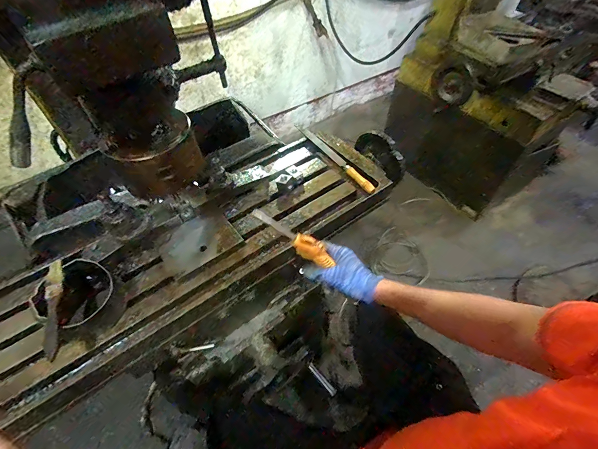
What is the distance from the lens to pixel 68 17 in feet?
0.903

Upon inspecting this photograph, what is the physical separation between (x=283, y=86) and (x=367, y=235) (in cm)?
107.2

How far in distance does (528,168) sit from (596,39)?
72.2 cm

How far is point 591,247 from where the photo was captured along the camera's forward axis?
5.474 feet

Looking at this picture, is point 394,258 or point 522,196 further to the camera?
point 522,196

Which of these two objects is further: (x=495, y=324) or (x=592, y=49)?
(x=592, y=49)

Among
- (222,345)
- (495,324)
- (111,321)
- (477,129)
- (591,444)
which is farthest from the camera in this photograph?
(477,129)

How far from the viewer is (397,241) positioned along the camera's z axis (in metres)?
1.595

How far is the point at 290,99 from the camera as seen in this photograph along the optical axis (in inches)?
80.19

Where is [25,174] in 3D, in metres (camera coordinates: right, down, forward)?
(-1.175, -0.216, 1.343)

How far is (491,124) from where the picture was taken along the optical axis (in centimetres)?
151.5

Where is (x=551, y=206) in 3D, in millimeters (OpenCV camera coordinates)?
(1397, -98, 1726)

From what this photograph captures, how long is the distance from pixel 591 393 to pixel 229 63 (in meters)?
1.862

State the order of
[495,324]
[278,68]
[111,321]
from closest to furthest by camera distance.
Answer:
[495,324], [111,321], [278,68]

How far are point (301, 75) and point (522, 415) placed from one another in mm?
2063

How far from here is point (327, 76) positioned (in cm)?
208.5

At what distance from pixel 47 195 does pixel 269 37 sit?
1.458 m

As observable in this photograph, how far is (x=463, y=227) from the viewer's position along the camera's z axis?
6.055 feet

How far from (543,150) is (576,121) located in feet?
0.832

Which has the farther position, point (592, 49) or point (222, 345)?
point (592, 49)

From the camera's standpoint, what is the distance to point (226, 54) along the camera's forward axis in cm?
164.2

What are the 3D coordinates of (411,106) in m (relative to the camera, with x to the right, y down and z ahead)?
(0.640, -0.672, 1.774)

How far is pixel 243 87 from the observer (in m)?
1.815
